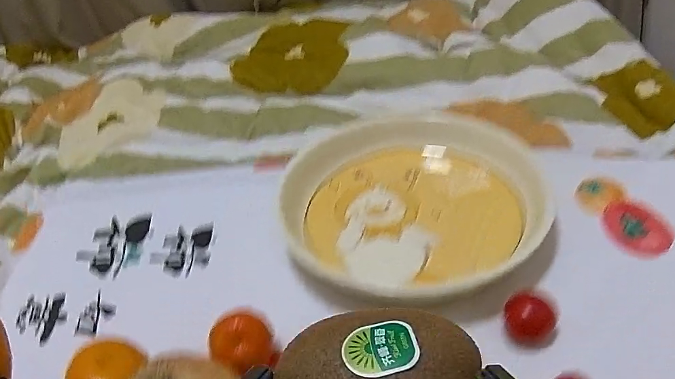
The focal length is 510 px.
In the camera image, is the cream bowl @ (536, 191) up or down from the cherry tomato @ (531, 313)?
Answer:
Up
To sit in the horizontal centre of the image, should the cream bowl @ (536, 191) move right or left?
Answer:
Left
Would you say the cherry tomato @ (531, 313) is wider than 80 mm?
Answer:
No
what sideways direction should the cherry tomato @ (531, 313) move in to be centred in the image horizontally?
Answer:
Left
